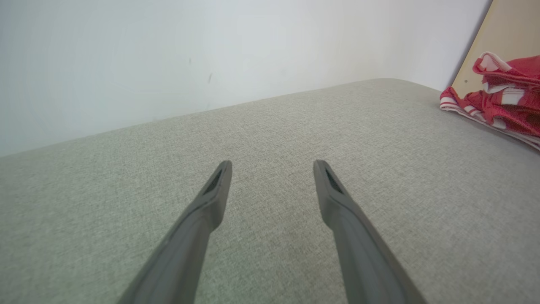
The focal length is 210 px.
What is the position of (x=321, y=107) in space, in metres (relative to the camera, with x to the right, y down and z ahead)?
(0.078, -0.055, 0.297)

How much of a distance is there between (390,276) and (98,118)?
0.418 metres

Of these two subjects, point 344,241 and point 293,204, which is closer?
point 344,241

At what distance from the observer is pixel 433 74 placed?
0.786m

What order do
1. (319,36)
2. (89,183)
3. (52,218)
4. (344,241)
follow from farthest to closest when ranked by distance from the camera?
1. (319,36)
2. (89,183)
3. (52,218)
4. (344,241)

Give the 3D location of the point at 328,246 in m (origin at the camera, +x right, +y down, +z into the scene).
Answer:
(0.034, 0.055, 0.112)

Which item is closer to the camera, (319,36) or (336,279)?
(336,279)

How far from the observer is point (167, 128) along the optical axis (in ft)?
0.743

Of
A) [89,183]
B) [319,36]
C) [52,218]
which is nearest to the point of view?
[52,218]

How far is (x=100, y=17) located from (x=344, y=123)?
0.364 m

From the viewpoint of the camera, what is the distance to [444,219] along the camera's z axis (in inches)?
5.23

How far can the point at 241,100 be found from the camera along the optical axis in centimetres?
44.9

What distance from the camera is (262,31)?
0.406 metres

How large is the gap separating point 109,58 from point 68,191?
25.5cm

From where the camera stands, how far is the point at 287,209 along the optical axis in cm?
13.1

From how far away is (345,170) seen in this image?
17.0 cm

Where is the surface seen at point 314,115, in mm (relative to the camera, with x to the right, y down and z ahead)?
(61, -40, 268)

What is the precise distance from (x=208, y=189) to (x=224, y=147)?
107mm

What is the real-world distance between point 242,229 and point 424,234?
11.1 cm

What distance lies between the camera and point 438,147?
212 mm

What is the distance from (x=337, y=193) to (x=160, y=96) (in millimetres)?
372

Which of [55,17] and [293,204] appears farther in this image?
[55,17]

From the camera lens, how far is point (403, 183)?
0.161m
